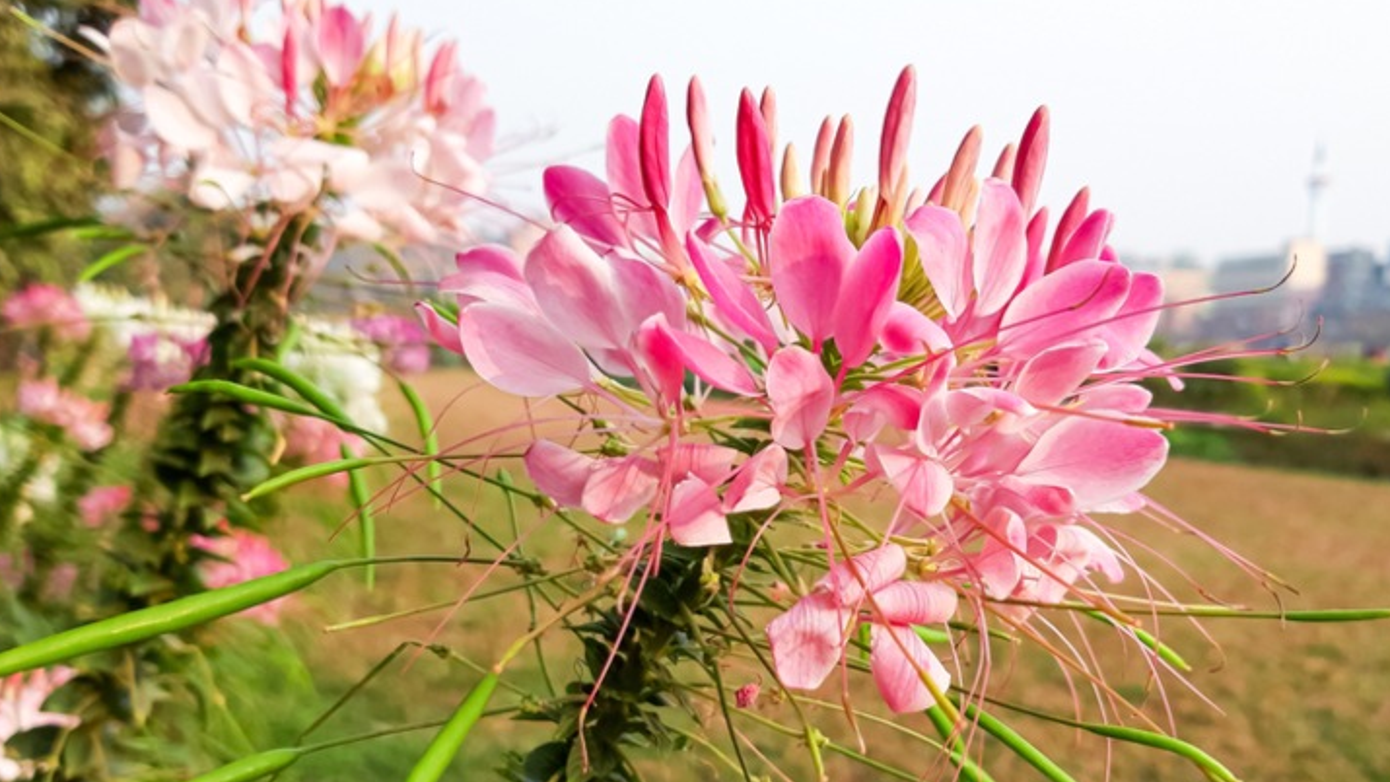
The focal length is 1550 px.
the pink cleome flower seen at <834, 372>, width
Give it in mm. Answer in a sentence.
Edge to edge, the pink cleome flower seen at <834, 372> spans 142 millimetres.
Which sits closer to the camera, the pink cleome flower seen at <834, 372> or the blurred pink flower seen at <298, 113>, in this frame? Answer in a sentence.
Of the pink cleome flower seen at <834, 372> and the blurred pink flower seen at <298, 113>, the one in front from the camera's view is the pink cleome flower.
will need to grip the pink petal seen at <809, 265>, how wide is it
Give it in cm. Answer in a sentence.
Edge to edge, the pink petal seen at <809, 265> spans 1.5 centimetres.
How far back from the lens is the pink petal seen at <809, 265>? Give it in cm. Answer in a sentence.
In this image, the depth of the pink petal seen at <809, 265> is roughly 29.0 centimetres.
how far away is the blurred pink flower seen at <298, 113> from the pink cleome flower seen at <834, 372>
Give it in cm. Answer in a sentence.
From the pink cleome flower seen at <834, 372> to the blurred pink flower seen at <298, 113> it is 26.3 centimetres.
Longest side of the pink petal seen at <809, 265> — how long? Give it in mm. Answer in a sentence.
The estimate for the length of the pink petal seen at <809, 265> is 28 millimetres.
